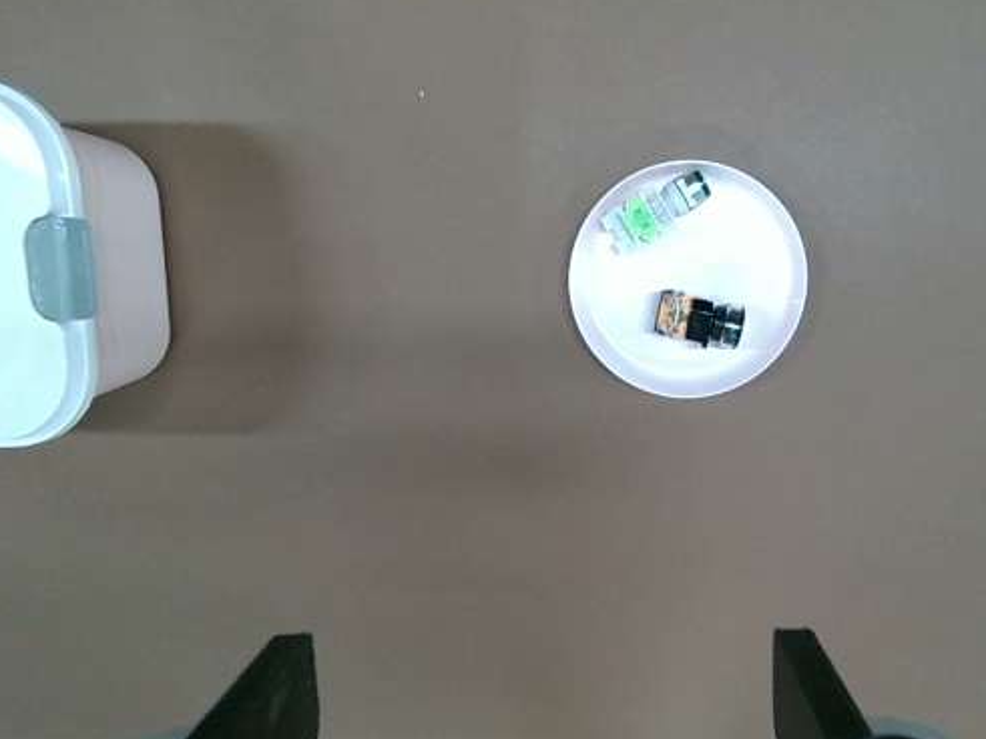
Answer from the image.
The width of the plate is 18.5 centimetres.
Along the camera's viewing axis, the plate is 61.2 centimetres out.
